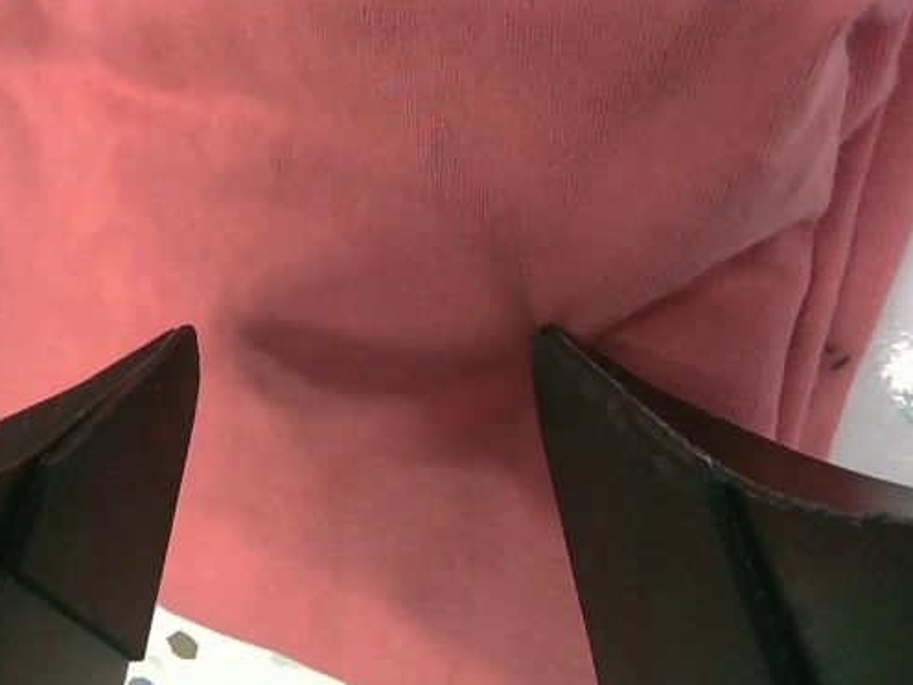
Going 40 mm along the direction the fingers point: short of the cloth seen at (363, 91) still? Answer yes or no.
No
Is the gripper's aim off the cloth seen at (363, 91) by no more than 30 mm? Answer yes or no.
No
